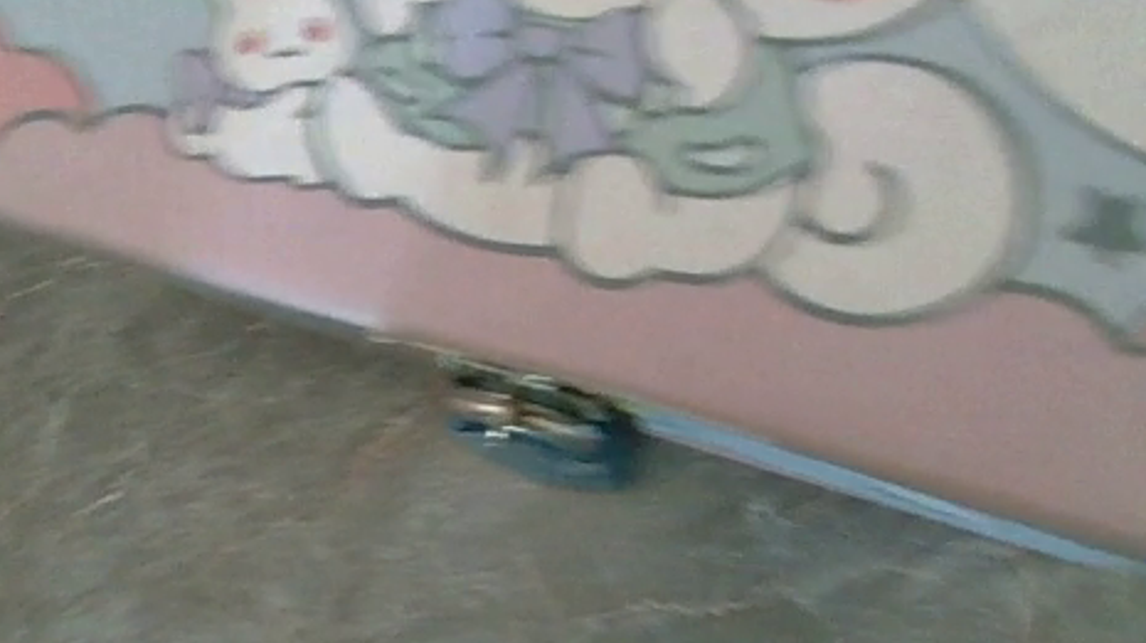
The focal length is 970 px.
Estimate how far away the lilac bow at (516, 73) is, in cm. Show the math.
Physical span ≈ 1.8 cm
Opposite edges: (439, 56), (634, 100)
Span in the image = sqrt((634 - 439)^2 + (100 - 56)^2) = 200 px
Distance from the camera = focal length * physical span / span in the image = 970 * 1.8 / 200 = 8.7 cm
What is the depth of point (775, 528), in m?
0.146
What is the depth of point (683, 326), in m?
0.077
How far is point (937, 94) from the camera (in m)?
0.073
